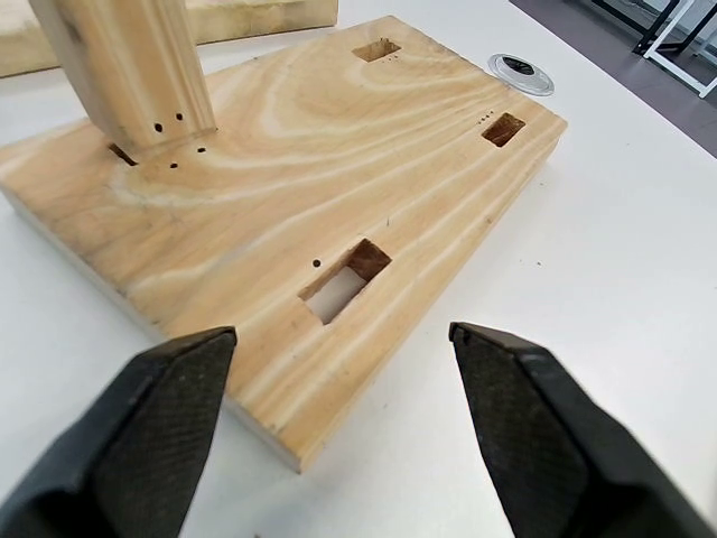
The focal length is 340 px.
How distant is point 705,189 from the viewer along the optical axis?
0.300 metres

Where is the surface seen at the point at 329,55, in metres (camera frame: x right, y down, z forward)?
(-0.015, -0.163, 0.227)

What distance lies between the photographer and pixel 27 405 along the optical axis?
4.78 inches

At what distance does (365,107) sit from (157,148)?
0.389 feet

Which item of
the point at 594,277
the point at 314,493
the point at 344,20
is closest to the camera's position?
the point at 314,493

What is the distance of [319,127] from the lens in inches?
7.32

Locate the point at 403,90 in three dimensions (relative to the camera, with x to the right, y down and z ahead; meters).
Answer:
(0.034, -0.136, 0.222)

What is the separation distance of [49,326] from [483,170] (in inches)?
8.68

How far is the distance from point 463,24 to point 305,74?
285 millimetres

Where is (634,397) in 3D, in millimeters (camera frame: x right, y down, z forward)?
(149, 52, 179)

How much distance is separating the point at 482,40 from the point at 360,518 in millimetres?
457

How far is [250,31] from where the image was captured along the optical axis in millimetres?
274

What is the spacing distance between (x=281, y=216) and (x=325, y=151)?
0.052 m

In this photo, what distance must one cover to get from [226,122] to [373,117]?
0.083m

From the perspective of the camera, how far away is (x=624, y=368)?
0.187m

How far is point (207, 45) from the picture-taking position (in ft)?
0.858

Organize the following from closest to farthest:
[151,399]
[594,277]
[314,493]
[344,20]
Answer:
1. [151,399]
2. [314,493]
3. [594,277]
4. [344,20]

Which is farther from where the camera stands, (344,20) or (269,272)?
(344,20)

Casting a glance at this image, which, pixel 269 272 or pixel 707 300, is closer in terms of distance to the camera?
pixel 269 272

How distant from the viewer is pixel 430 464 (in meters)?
0.136

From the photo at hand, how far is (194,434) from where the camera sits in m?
0.077

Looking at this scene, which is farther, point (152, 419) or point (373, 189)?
point (373, 189)

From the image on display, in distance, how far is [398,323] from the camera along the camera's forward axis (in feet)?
0.441
